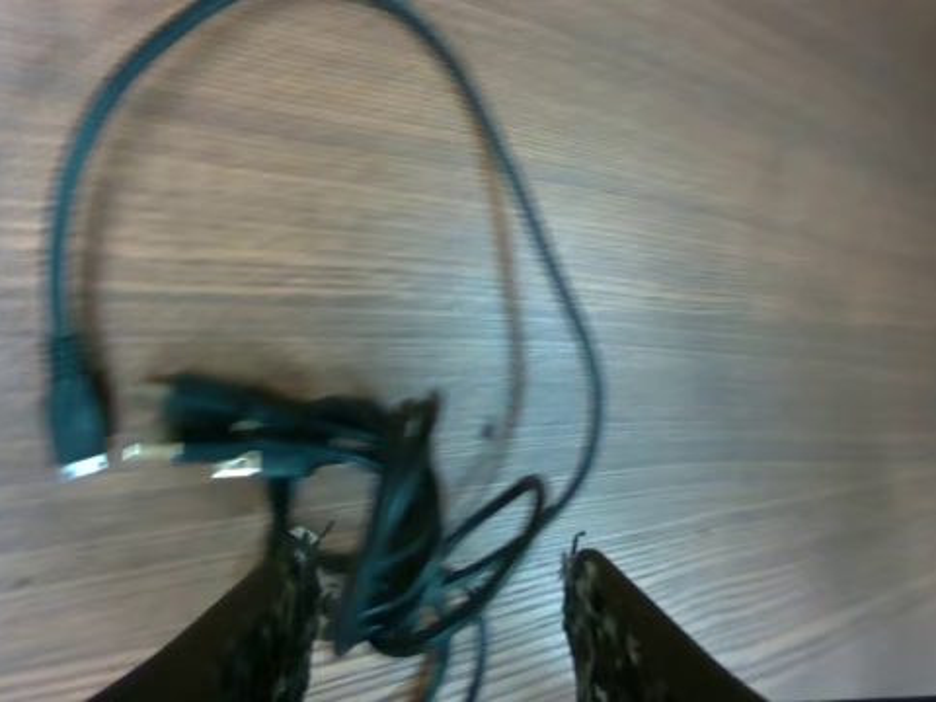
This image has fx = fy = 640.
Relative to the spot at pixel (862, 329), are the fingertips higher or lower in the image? Lower.
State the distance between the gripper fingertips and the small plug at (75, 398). 5.5 inches.
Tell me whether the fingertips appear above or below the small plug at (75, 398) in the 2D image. Below.
